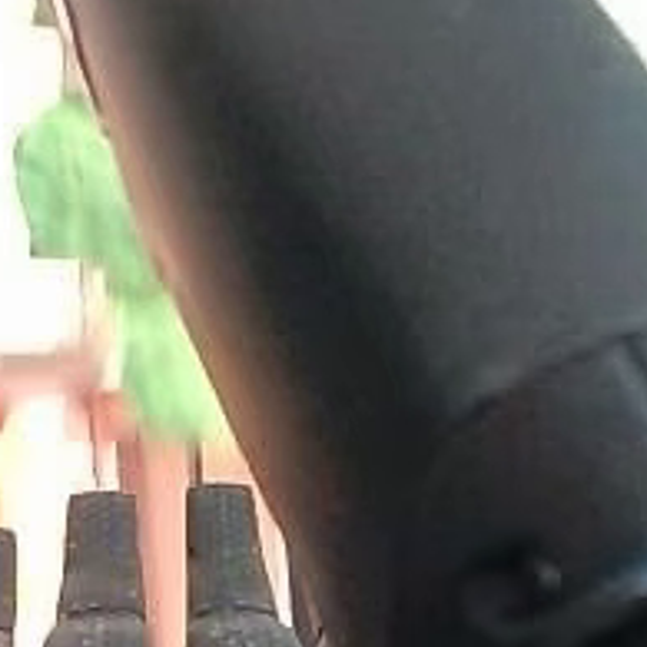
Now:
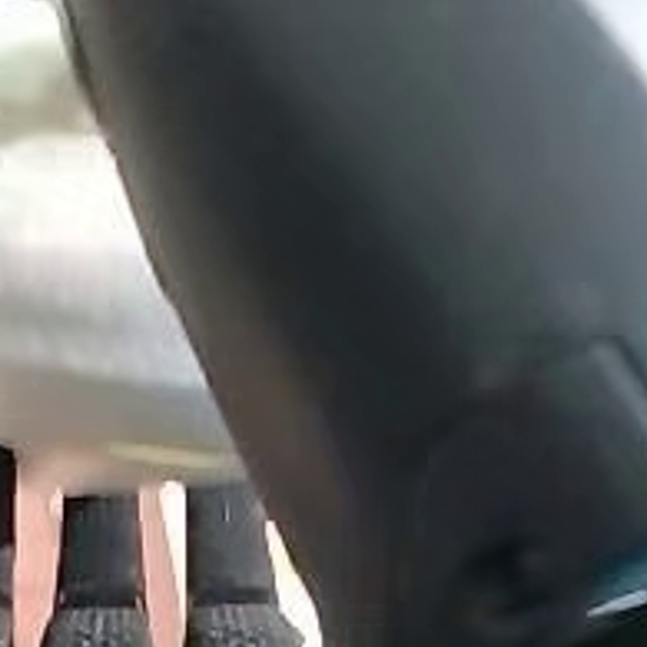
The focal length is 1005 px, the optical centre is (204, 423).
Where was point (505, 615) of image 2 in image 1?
on the gripper
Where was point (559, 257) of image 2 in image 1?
on the gripper
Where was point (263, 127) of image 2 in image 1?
on the gripper
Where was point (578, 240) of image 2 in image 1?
on the gripper
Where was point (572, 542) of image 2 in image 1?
on the gripper
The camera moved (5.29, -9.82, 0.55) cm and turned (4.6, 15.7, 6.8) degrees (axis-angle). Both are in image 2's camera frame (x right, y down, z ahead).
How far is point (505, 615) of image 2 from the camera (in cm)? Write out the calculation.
In image 1: it moves with the camera, so can't triangulate
Depth ≈ 5.6 cm
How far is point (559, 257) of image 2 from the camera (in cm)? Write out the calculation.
In image 1: it moves with the camera, so can't triangulate
Depth ≈ 5.7 cm
